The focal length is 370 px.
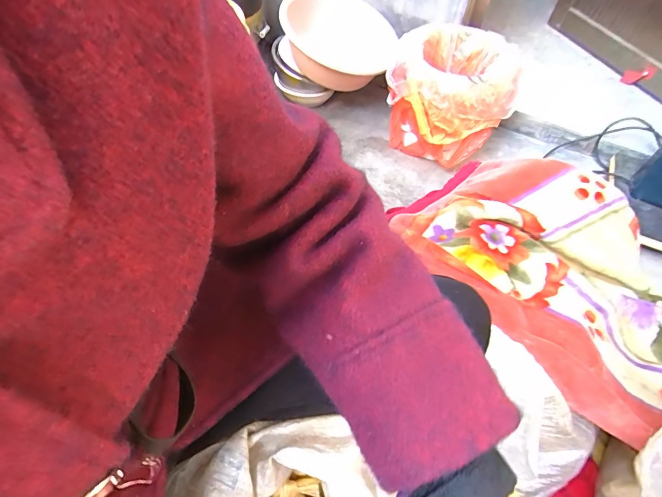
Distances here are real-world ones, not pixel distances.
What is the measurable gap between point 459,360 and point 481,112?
0.81 metres

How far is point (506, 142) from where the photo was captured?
1.15 m

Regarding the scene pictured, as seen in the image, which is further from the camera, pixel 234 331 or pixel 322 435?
pixel 322 435

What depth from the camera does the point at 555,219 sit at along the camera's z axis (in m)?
0.71

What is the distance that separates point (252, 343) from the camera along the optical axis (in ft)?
1.03

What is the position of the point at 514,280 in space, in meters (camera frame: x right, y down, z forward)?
(0.322, 0.056, 0.646)

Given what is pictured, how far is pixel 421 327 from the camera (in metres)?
0.21

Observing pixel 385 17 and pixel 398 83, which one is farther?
pixel 385 17

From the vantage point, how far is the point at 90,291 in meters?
0.12

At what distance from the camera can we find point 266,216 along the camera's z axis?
21.6 centimetres

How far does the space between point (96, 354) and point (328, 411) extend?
25.9cm

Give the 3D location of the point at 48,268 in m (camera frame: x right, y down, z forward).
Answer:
(-0.080, 0.006, 0.105)

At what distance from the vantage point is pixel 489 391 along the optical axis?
0.654 feet

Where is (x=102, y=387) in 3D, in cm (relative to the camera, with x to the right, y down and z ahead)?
(-9.1, 5.6, 14.7)

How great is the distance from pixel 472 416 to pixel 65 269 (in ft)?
0.61

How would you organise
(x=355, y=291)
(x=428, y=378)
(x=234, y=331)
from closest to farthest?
(x=428, y=378) < (x=355, y=291) < (x=234, y=331)

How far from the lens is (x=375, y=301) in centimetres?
21.5

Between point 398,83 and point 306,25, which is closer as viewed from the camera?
point 398,83

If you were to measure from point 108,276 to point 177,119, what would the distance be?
0.06 meters

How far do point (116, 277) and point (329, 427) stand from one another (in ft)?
0.96

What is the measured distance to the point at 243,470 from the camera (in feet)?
1.06

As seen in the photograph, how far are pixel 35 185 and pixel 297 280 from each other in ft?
0.50

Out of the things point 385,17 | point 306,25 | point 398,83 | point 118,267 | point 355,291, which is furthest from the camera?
point 306,25
